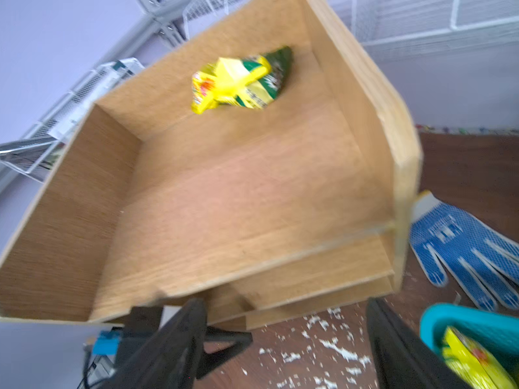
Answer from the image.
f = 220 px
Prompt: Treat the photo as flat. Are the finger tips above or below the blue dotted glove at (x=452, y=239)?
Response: below

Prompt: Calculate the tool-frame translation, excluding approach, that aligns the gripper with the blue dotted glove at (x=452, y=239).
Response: 31.3cm to the right, 16.6cm down

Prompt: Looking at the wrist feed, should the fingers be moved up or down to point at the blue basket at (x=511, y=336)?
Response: down

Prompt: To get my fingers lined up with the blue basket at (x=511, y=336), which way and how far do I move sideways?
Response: 27.5cm to the right

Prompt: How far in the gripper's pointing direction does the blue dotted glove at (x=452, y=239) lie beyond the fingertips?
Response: 26.1cm

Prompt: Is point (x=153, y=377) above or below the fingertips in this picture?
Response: below

